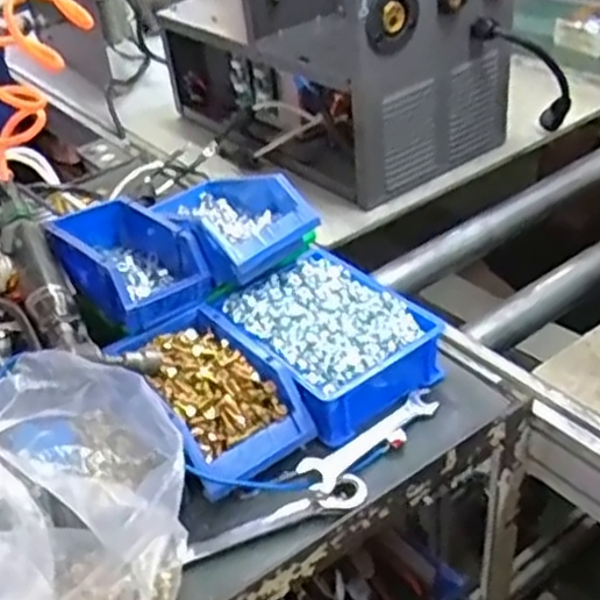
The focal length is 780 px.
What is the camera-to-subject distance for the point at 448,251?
1012 millimetres

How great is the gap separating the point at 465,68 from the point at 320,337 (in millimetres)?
530

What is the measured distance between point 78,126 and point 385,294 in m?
0.90

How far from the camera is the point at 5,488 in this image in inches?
21.63

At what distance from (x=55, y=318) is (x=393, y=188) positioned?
531 mm

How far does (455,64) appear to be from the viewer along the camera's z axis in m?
1.05

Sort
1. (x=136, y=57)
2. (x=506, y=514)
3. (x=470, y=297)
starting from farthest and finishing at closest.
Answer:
(x=136, y=57)
(x=470, y=297)
(x=506, y=514)

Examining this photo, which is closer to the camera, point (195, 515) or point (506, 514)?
point (195, 515)

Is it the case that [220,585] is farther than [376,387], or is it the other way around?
[376,387]

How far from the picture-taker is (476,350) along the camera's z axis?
0.80 meters

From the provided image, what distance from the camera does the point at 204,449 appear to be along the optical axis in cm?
65.7

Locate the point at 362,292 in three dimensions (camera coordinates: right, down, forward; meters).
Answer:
(0.061, -0.007, 0.776)

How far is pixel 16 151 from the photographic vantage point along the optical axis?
90.3 centimetres

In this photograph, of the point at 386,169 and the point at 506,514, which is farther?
the point at 386,169

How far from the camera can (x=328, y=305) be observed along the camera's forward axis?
2.523 ft

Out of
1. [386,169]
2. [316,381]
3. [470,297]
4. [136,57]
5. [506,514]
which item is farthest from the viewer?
[136,57]

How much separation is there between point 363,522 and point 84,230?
436 millimetres

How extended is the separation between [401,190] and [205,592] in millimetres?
627

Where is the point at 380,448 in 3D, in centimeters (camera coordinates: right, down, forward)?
(7.1, 13.0, 68.5)

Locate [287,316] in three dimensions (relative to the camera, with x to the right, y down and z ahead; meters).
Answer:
(-0.012, 0.016, 0.758)

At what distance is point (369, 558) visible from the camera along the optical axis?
40.04 inches

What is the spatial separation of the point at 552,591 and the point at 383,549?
1.793 feet

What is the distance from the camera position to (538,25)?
1606 millimetres
